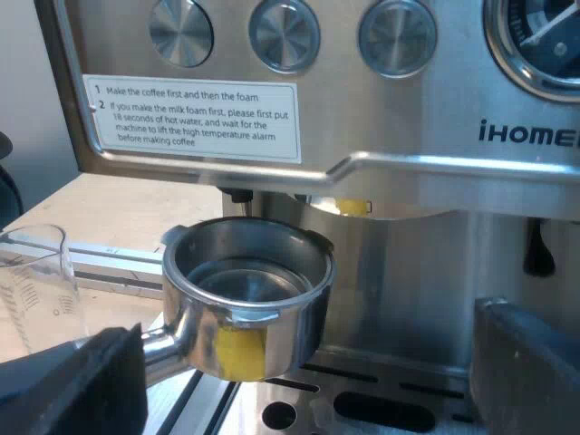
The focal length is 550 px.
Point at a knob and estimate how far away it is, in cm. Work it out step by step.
Position in the image: (284, 32)
Edge pixels: (249, 37), (320, 37)
Apparent size = 320 - 249 = 71 px
Real size ≈ 2.0 cm
Depth = focal length · real size / apparent size = 550 · 2.0 / 71 = 15.5 cm
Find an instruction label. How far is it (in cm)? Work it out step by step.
Position in the image: (195, 118)
Edge pixels: (190, 156), (193, 80)
Apparent size = √((193 - 190)² + (156 - 80)²) = 76 px
Real size ≈ 2.5 cm
Depth = focal length · real size / apparent size = 550 · 2.5 / 76 = 18.1 cm
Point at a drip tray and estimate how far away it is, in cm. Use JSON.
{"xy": [362, 403], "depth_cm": 31.7}
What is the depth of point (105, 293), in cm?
50.7
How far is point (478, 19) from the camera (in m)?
0.136
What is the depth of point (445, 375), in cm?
33.2
